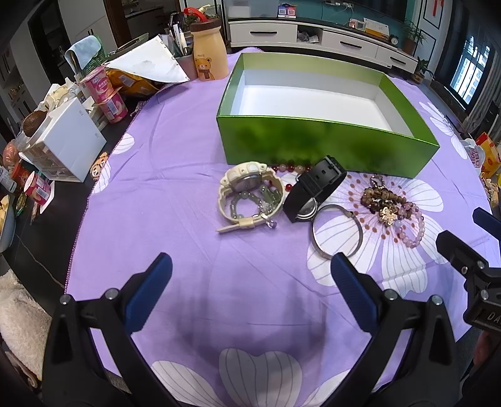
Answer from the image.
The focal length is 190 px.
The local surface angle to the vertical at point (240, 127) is 0°.
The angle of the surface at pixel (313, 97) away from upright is 89°.
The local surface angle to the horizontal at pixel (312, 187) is 46°.
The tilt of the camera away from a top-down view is 27°.
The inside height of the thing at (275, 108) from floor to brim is 2.8 in.
